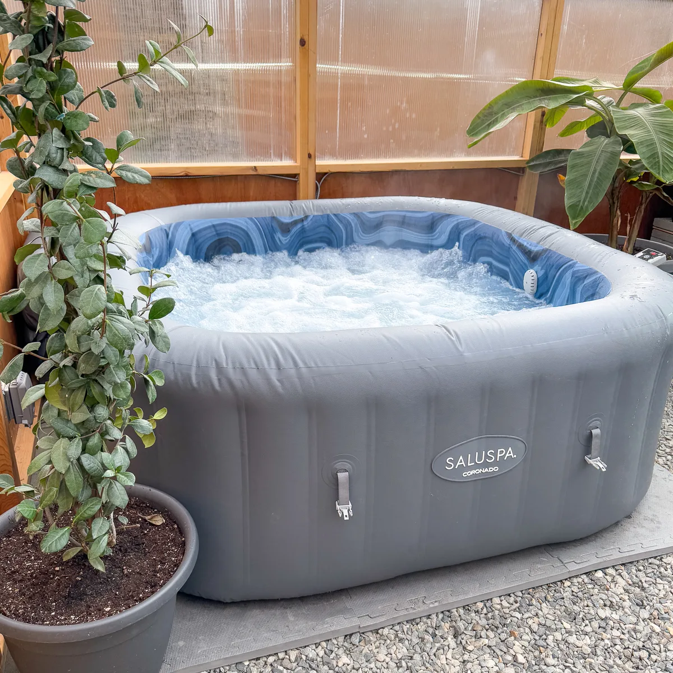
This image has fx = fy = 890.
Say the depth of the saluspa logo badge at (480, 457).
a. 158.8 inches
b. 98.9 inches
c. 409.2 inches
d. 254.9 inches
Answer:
b
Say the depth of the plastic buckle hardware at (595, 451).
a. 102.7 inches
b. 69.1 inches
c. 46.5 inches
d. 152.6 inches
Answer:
a
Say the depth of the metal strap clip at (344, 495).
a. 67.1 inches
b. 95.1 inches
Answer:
b
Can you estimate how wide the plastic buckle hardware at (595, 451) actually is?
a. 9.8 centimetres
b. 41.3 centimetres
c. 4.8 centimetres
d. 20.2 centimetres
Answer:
c
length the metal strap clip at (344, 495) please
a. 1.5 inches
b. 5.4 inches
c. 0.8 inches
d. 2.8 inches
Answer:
b
